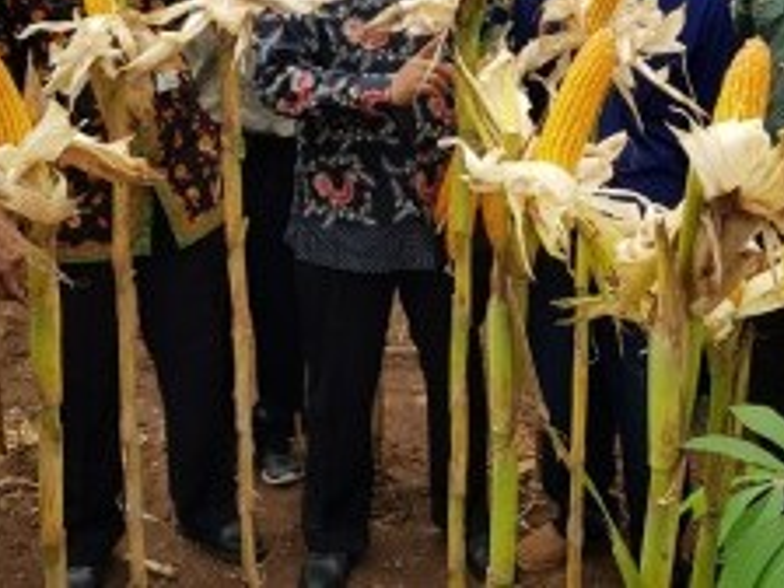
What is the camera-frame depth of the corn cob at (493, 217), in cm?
196.9
